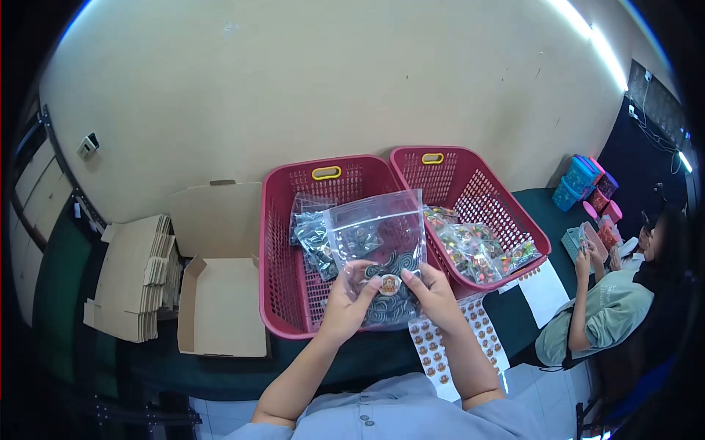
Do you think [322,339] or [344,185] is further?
[344,185]

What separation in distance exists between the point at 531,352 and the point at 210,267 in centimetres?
134.1

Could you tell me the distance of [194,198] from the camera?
2.215ft

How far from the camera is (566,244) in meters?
0.901

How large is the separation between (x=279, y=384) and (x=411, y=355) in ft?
1.712

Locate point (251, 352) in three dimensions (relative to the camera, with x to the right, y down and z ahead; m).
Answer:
(-0.299, 0.368, 0.515)

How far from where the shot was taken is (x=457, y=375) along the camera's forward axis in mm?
319

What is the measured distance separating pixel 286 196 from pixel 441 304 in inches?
25.46

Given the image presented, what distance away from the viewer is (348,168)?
0.793 metres

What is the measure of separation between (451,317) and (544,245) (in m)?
0.535

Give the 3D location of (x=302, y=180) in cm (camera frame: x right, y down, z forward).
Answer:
(-19.2, -15.4, 77.3)

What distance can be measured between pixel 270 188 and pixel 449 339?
0.645 meters

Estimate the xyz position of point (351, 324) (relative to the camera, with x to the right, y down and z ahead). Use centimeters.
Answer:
(-0.7, 14.5, 29.9)

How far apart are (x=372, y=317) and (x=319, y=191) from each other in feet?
1.903

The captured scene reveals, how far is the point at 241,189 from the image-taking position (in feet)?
2.445

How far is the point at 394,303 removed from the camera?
326mm

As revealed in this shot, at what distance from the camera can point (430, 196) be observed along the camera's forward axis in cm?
97.4

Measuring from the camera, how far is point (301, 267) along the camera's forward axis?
2.703ft

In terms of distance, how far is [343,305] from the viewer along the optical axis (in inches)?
11.86

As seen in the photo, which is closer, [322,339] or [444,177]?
[322,339]
